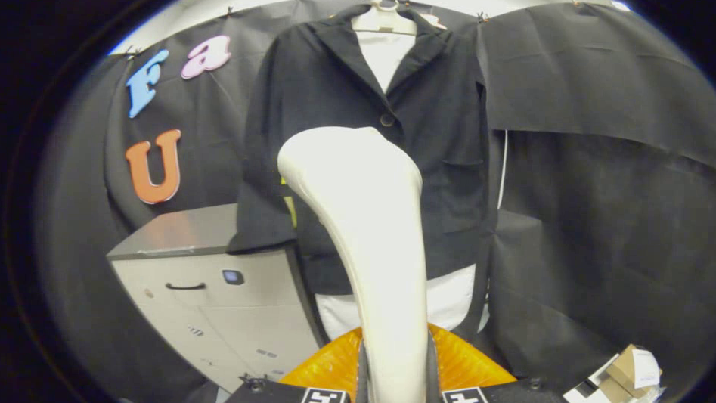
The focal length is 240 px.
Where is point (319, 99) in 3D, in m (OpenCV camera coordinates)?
(-0.053, -0.146, 0.276)

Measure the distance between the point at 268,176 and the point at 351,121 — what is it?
0.419 feet

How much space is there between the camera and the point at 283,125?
10.91 inches

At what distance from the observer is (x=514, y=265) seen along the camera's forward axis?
84.8 centimetres

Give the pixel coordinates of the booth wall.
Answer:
(591, 181)

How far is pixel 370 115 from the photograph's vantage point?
0.286 metres

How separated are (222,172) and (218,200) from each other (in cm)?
10.2

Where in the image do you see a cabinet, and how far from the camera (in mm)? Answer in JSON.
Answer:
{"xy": [212, 286], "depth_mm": 362}

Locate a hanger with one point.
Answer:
(384, 17)

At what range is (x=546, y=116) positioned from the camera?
55.6 cm

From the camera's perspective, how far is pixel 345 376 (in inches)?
3.00

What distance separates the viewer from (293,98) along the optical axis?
0.272 m

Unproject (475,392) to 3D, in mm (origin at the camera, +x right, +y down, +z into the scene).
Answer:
(37, 74, 49)

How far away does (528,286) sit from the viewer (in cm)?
76.3

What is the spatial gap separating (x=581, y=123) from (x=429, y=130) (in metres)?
0.563

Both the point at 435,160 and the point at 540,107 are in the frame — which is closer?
the point at 435,160

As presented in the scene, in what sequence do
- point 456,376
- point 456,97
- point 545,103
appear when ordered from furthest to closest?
point 545,103 → point 456,97 → point 456,376

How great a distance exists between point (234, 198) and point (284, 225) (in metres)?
0.505

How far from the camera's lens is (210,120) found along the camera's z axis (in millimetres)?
617

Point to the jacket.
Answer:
(364, 104)

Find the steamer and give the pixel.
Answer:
[371, 256]
